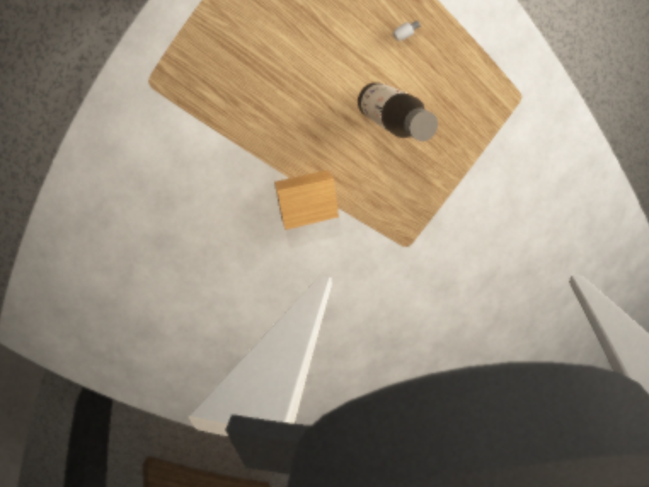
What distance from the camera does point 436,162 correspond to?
53.7cm

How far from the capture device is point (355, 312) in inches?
24.95

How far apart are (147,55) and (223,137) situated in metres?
0.131

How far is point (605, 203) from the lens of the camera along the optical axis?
0.685 meters

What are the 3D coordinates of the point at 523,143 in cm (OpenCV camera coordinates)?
(30.7, -15.1, 55.9)

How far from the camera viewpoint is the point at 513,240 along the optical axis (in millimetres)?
654

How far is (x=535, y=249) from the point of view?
68.2cm

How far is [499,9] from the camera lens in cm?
44.2

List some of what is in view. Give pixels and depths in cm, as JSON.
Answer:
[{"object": "plug", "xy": [406, 29], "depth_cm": 41.8}, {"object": "bottle", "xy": [397, 111], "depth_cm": 37.6}, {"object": "block", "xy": [307, 200], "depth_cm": 48.5}]

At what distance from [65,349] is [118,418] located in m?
1.512

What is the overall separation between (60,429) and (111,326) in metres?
1.816

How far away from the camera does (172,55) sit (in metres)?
0.392

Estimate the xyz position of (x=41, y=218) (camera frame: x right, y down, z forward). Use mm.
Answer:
(-368, -16, 440)

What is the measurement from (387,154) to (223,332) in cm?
35.2

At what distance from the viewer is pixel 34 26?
90.5cm
